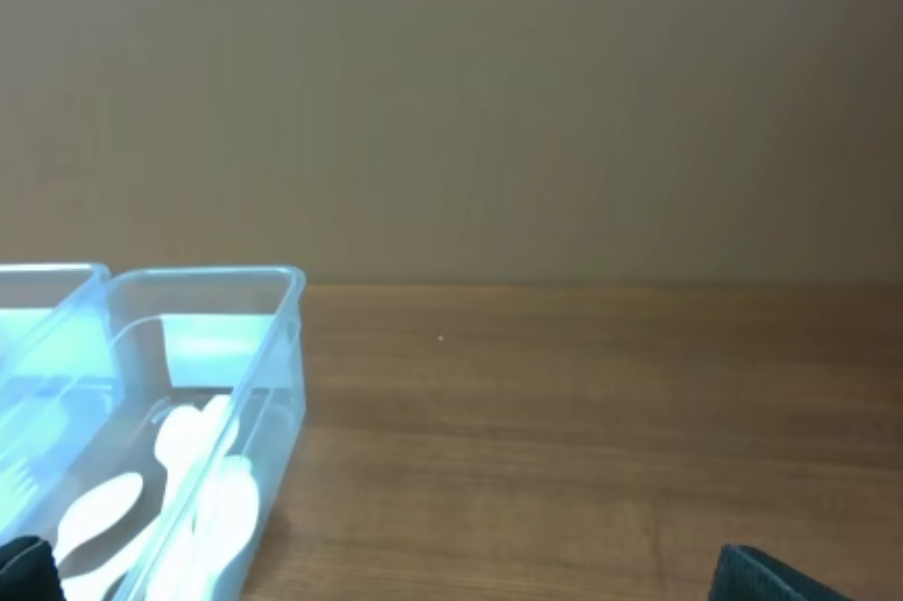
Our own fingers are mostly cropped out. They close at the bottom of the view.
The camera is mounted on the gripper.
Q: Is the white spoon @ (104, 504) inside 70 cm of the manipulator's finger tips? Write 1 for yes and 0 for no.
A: 1
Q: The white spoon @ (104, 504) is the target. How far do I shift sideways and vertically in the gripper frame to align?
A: 16.0 cm to the left, 17.7 cm down
